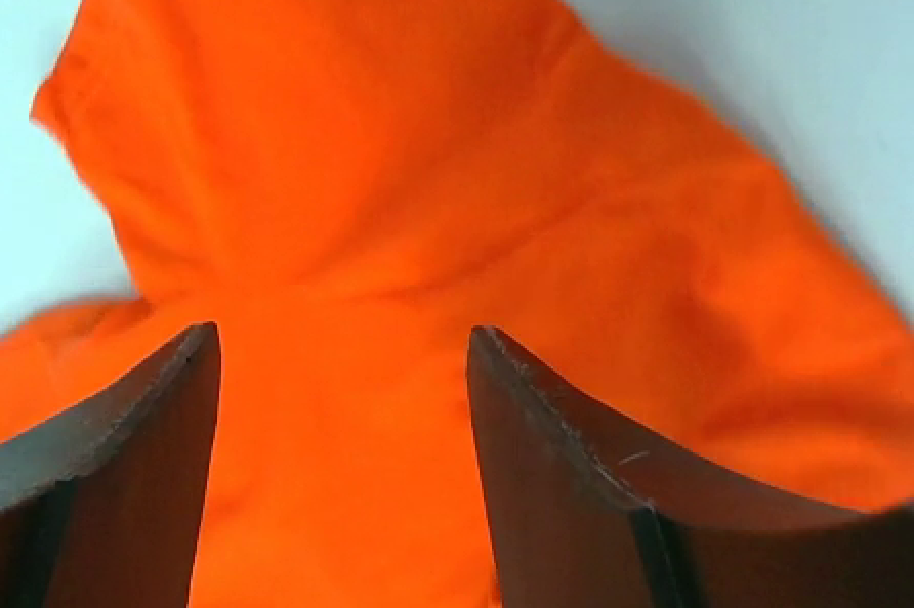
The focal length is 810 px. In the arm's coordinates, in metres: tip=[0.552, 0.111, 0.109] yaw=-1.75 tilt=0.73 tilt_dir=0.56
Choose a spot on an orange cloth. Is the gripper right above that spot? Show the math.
Orange cloth: at (355, 144)
Going straight down, the gripper lands at: (507, 203)
Offset right in the picture ≈ -0.047 m
Offset up in the picture ≈ 0.010 m
Picture right, in the arm's axes = (cos(yaw), sin(yaw)) = (cos(-1.75), sin(-1.75)) = (-0.178, -0.984)
Picture up, in the arm's axes = (-sin(yaw), cos(yaw)) = (0.984, -0.178)
Move = offset right × picture right + offset up × picture up = -0.047 × (-0.178, -0.984) + 0.010 × (0.984, -0.178) = (0.018, 0.044) m
Target = tip + move = (0.552, 0.111) + (0.018, 0.044) = (0.570, 0.155) m
Length of the move = √(0.018² + 0.044²) = 0.048 m
Lined up (within 0.02 m)? 0.048 ≥ 0.02, so no
